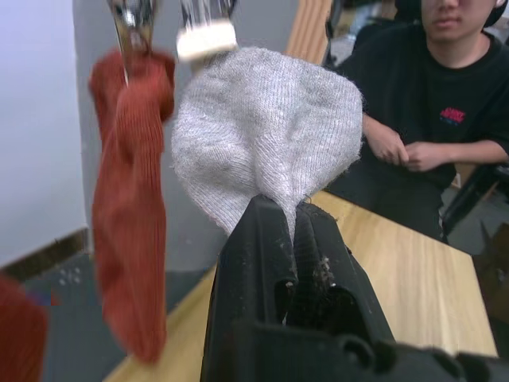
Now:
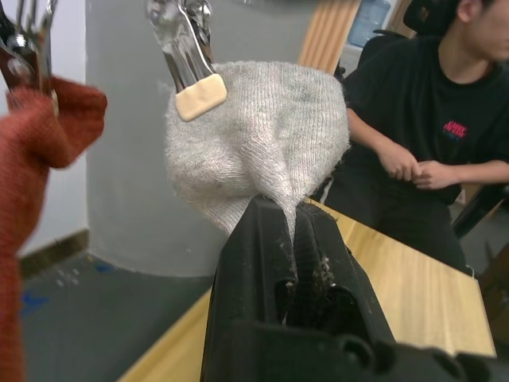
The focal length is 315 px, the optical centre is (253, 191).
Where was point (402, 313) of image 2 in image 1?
[398, 290]
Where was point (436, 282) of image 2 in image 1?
[431, 259]
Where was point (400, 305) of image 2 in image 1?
[396, 282]
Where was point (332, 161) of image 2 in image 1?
moved
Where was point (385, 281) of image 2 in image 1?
[381, 260]
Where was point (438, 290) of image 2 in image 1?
[433, 266]
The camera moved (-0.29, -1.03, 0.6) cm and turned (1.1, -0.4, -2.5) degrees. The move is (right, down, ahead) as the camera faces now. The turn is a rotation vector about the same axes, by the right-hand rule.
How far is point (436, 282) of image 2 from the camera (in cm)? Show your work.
In image 1: (431, 259)
Lens distortion: small
With the camera's turn undone = (431, 259) rotated by (-1.1, 0.4, 2.5) degrees = (431, 273)
Shift in y = 273 − 282 = -9 px, too small to triangulate
Depth by eye ≈ 41.5 cm
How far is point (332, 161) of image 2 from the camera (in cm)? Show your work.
In image 1: it moved, so can't triangulate
Depth by eye ≈ 10.4 cm
